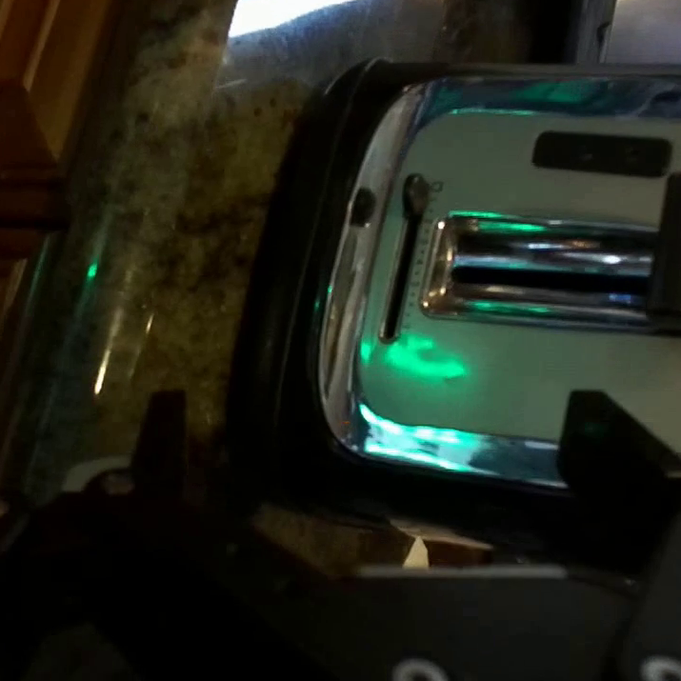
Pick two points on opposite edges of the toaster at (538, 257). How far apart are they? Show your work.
Actual span ≈ 14.3 cm
Edges: (533, 532), (542, 67)
Span in pixels = sqrt((542 - 533)^2 + (532 - 67)^2) = 465 px
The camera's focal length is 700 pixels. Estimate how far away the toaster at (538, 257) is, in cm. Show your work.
Depth = focal length * actual span / span in pixels = 700 * 14.3 / 465 = 21.5 cm
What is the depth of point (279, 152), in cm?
25.9
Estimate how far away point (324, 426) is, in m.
0.219
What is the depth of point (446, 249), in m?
0.221
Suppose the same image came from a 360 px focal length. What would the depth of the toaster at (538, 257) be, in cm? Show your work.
Depth = focal length * actual span / span in pixels = 360 * 14.3 / 465 = 11.1 cm
